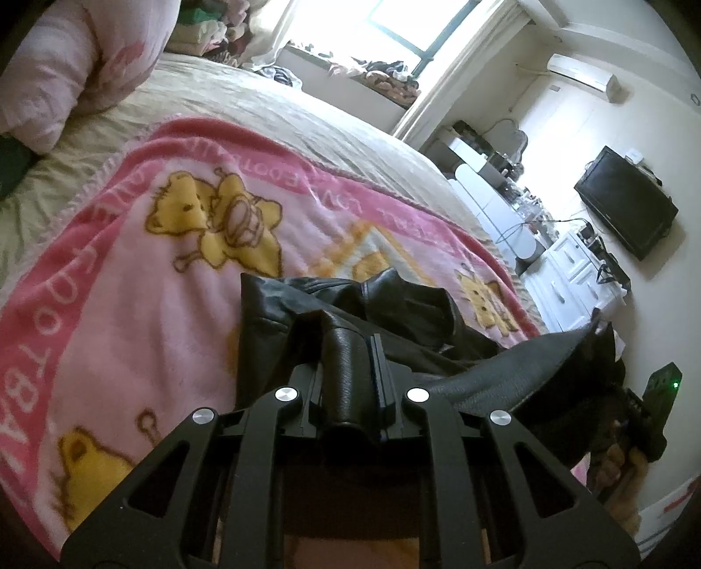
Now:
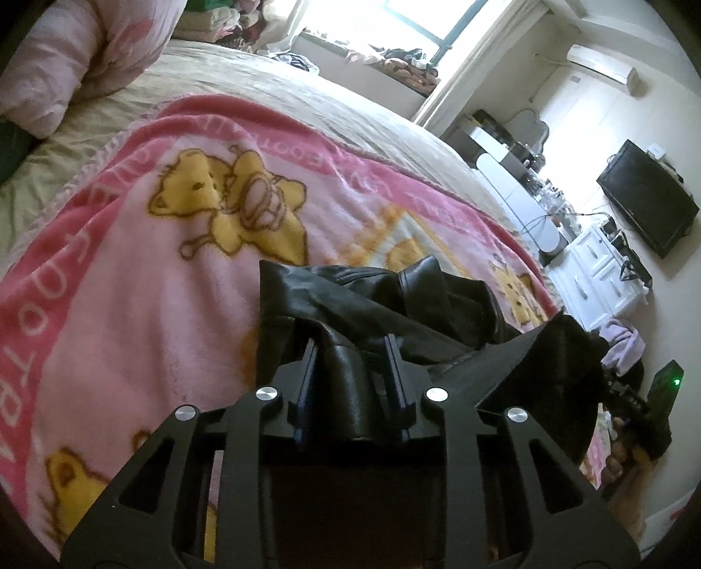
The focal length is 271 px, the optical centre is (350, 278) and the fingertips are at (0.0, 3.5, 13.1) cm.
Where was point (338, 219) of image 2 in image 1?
[310, 235]
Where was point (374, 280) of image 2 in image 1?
[338, 289]
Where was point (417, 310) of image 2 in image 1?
[376, 315]
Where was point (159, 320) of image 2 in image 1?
[160, 321]
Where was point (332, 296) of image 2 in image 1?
[299, 302]
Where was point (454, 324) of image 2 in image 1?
[411, 327]
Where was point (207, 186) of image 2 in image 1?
[195, 207]
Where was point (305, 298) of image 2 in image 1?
[276, 304]
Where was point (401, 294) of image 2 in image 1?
[362, 301]
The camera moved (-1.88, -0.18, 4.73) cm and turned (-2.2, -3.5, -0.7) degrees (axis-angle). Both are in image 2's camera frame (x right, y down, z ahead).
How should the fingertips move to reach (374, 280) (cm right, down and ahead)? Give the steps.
Same point in image 1: (338, 289)
Lens distortion: small
Without the rotation = (338, 289) rotated by (2.2, 3.5, 0.7) degrees = (354, 279)
Shift in x = 354 - 374 = -20 px
Pixels from centre = 354 - 350 = 4 px
Depth = (focal length × move right - pixels from centre × move ahead) / shift = (271 × (-1.88) - 4 × 4.73) / (-20) = (-509.48 - 18.92) / (-20) = -528.4 / (-20) = 26.4 cm
Right of the camera = (x - centre x) × depth / focal length = (374 - 350) × 26.4 / 271 = 2.3 cm
Down from the camera = (y - centre y) × depth / focal length = (280 - 278) × 26.4 / 271 = 0.2 cm
Offset = (right, down, depth) - fingertips = (2.3, 0.2, 26.4) - (0.0, 3.5, 13.1) = (2.3, -3.3, 13.3) cm
Would the fingertips close on that exact spot? no
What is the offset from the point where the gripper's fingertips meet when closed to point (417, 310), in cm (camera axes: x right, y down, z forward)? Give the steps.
Same point in image 1: (376, 315)
Lens distortion: small
Without the rotation = (376, 315) rotated by (2.2, 3.5, 0.7) degrees = (392, 305)
Shift in x = 392 - 417 = -25 px
Pixels from centre = 392 - 350 = 42 px
Depth = (focal length × move right - pixels from centre × move ahead) / shift = (271 × (-1.88) - 42 × 4.73) / (-25) = (-509.48 - 198.66) / (-25) = -708.14 / (-25) = 28.3 cm
Right of the camera ≈ 7.3 cm
Down from the camera ≈ 3.4 cm
Offset = (right, down, depth) - fingertips = (7.3, 3.4, 28.3) - (0.0, 3.5, 13.1) = (7.3, -0.1, 15.2) cm
Would the fingertips close on that exact spot? no
